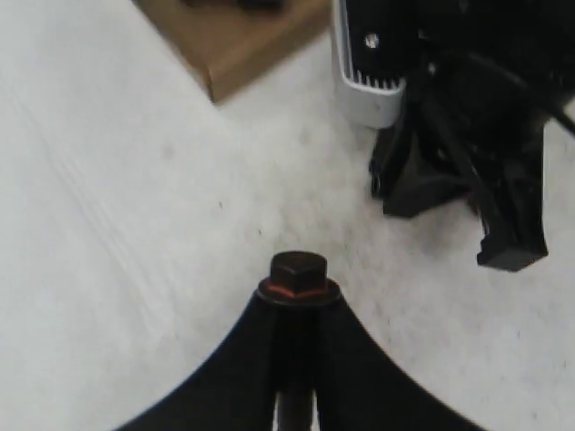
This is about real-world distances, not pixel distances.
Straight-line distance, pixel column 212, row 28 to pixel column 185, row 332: 270 mm.
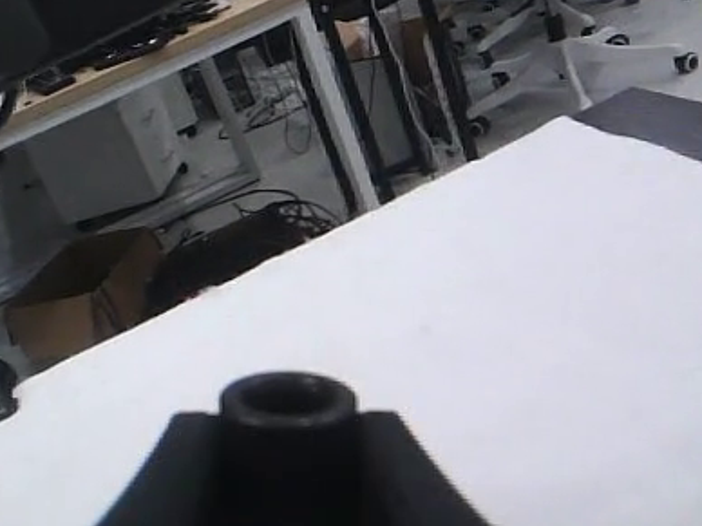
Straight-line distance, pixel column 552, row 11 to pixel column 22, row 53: 2569 mm.
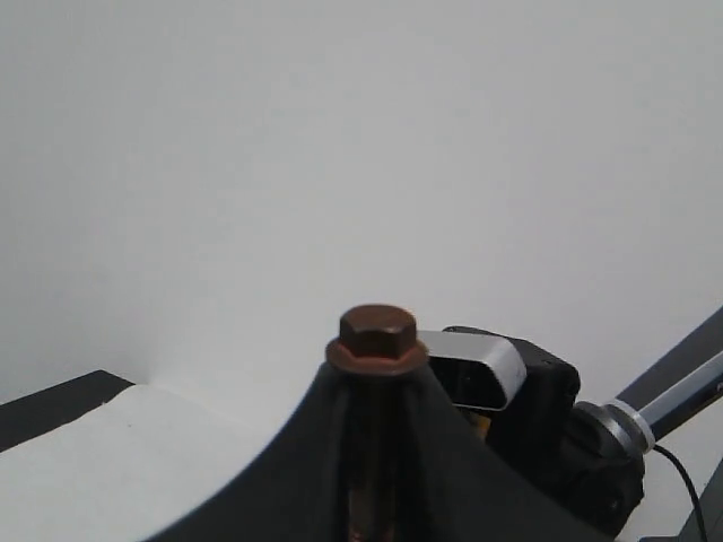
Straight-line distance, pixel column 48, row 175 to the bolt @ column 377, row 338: 871 mm.
